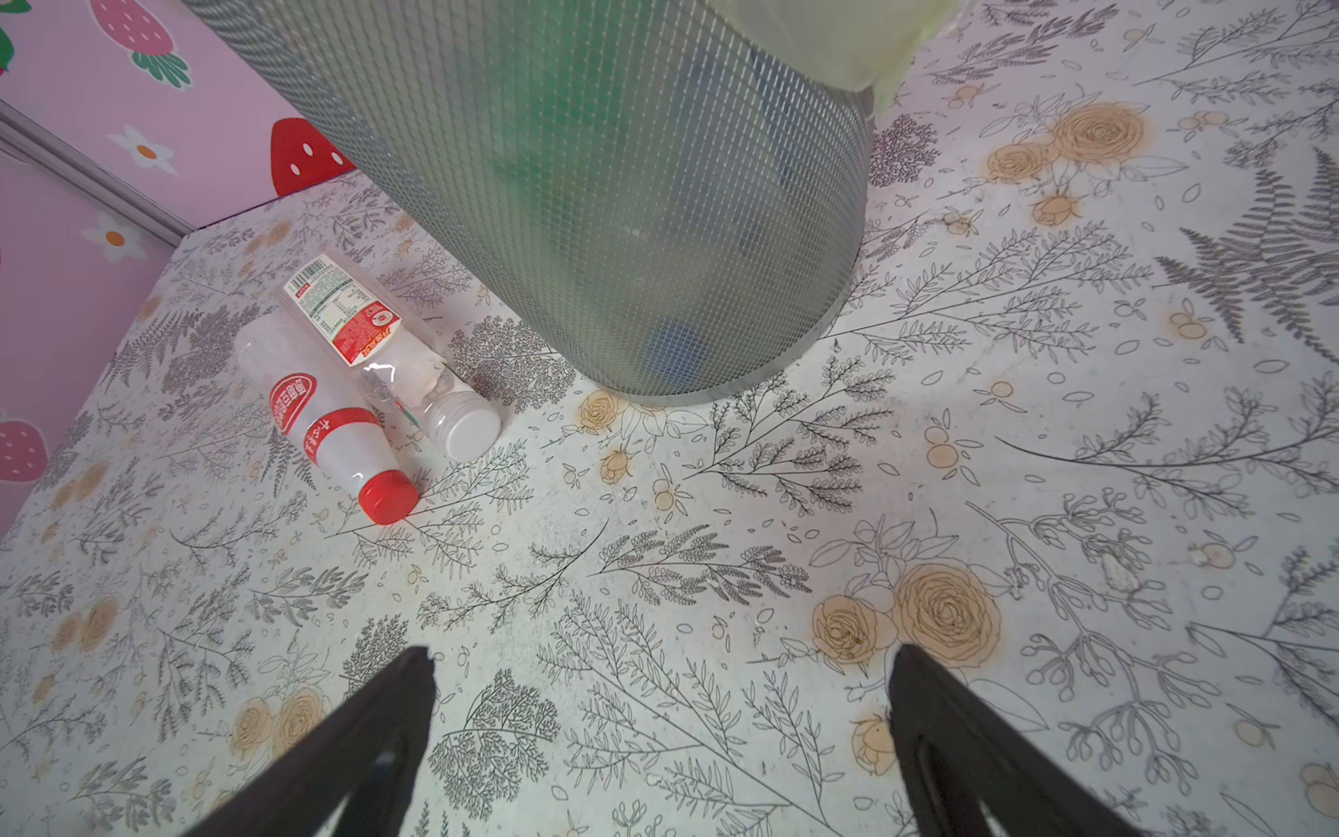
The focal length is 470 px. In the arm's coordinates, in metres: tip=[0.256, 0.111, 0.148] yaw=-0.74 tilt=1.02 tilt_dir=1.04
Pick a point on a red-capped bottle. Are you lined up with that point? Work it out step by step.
Red-capped bottle: pixel (326, 427)
Spot straight below the gripper: (760, 683)
Offset right in the image ≈ -0.265 m
Offset up in the image ≈ 0.145 m
Image right, in the arm's axes = (cos(yaw), sin(yaw)) = (cos(-0.74), sin(-0.74)) = (0.738, -0.674)
Image up, in the arm's axes = (-sin(yaw), cos(yaw)) = (0.674, 0.738)
Move = offset right × image right + offset up × image up = -0.265 × (0.738, -0.674) + 0.145 × (0.674, 0.738) = (-0.098, 0.286) m
New position = tip + move = (0.256, 0.111) + (-0.098, 0.286) = (0.158, 0.397) m
Distance to move = √((-0.098)² + 0.286²) = 0.302 m
Lined up (within 0.02 m)? 0.302 ≥ 0.02, so no
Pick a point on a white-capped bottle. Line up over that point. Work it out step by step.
White-capped bottle: pixel (377, 340)
Spot straight below the gripper: (760, 683)
Offset right in the image ≈ -0.220 m
Offset up in the image ≈ 0.189 m
Image right, in the arm's axes = (cos(yaw), sin(yaw)) = (cos(-0.74), sin(-0.74)) = (0.738, -0.674)
Image up, in the arm's axes = (-sin(yaw), cos(yaw)) = (0.674, 0.738)
Move = offset right × image right + offset up × image up = -0.220 × (0.738, -0.674) + 0.189 × (0.674, 0.738) = (-0.035, 0.288) m
New position = tip + move = (0.256, 0.111) + (-0.035, 0.288) = (0.221, 0.399) m
Distance to move = √((-0.035)² + 0.288²) = 0.290 m
Lined up to begin with (within 0.02 m)? 0.290 ≥ 0.02, so no
